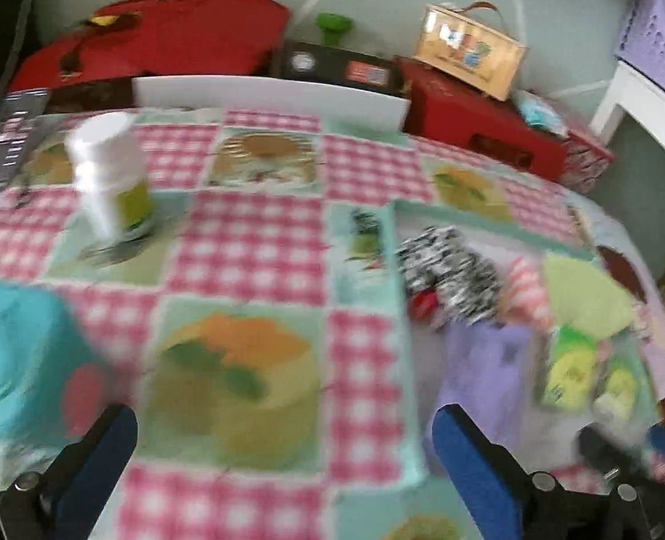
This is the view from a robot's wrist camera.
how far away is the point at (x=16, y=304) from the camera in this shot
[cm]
12.0 centimetres.

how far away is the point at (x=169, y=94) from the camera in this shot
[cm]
44.0 centimetres.

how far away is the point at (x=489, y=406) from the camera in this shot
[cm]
18.5 centimetres.

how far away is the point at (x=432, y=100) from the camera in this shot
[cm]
51.1 centimetres.

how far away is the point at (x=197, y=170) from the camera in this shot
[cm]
33.4 centimetres.

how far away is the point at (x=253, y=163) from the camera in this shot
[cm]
35.4 centimetres.

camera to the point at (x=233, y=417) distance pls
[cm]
19.4 centimetres.

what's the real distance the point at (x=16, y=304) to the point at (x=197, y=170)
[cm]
24.4 centimetres.

